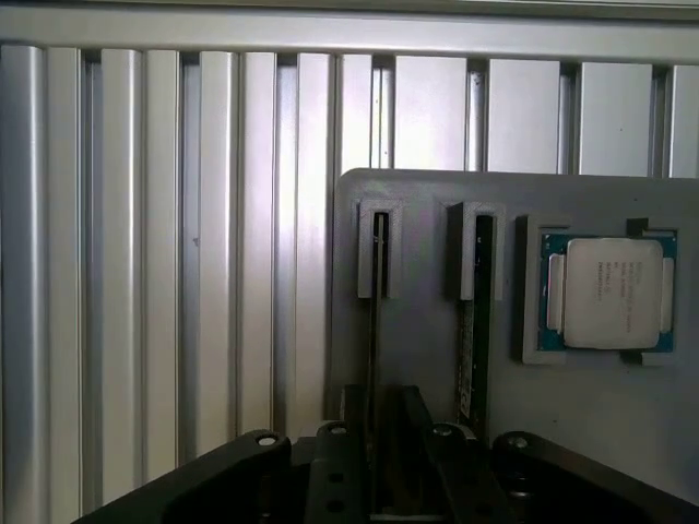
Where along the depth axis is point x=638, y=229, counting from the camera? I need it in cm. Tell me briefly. From the lens, point x=638, y=229 is about 16.9cm away.
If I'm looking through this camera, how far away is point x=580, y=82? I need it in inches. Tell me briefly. Point x=580, y=82 sits 7.1in from the camera.
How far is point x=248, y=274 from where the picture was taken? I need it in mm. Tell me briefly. In camera coordinates, point x=248, y=274 has a depth of 181mm.
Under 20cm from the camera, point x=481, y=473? yes
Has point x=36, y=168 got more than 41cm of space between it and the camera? no
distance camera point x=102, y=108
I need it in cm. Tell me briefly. Point x=102, y=108 lies at roughly 17.9cm from the camera.
